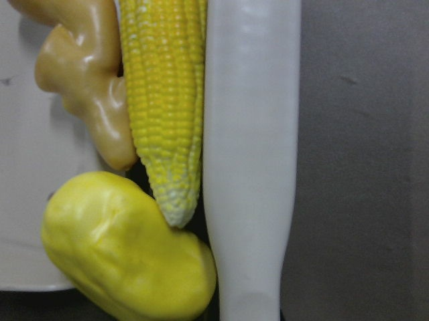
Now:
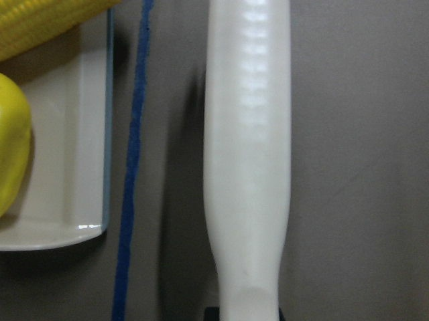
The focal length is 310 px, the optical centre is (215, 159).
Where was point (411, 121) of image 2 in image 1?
out of view
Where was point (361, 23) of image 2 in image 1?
out of view
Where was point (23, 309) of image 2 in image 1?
out of view
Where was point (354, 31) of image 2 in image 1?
out of view
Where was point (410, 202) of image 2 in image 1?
out of view
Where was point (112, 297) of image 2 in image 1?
out of view
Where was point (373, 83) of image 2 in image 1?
out of view
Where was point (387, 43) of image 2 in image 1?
out of view
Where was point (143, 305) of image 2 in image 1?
out of view
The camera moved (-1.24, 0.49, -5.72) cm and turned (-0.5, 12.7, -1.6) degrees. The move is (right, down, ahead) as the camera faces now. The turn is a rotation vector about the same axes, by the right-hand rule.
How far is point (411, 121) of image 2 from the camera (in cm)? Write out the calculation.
Match in image 1: out of view, so can't triangulate
Depth ≈ 23.9 cm
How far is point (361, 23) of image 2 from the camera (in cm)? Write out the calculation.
Match in image 1: out of view, so can't triangulate
Depth ≈ 24.3 cm
